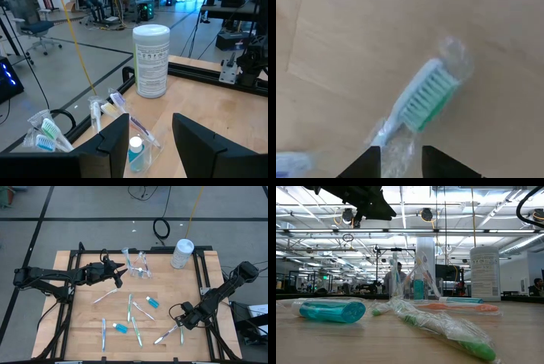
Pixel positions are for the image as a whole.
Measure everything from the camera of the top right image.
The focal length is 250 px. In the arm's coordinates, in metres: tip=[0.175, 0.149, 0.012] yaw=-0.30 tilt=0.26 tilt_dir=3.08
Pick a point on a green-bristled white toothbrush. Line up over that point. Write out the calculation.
Green-bristled white toothbrush: at (417, 101)
Spot straight below the gripper: (407, 134)
Error right in the picture ≈ 0.005 m
Error up in the picture ≈ 0.020 m
Picture right, in the arm's axes = (cos(yaw), sin(yaw)) = (cos(-0.30), sin(-0.30)) = (0.955, -0.296)
Picture up, in the arm's axes = (-sin(yaw), cos(yaw)) = (0.296, 0.955)
Move = error right × picture right + error up × picture up = 0.005 × (0.955, -0.296) + 0.020 × (0.296, 0.955) = (0.011, 0.018) m
New position = tip + move = (0.175, 0.149) + (0.011, 0.018) = (0.186, 0.167) m
Length of the move = √(0.011² + 0.018²) = 0.021 m
Lined up before the move (within 0.02 m)? 0.021 ≥ 0.02, so no
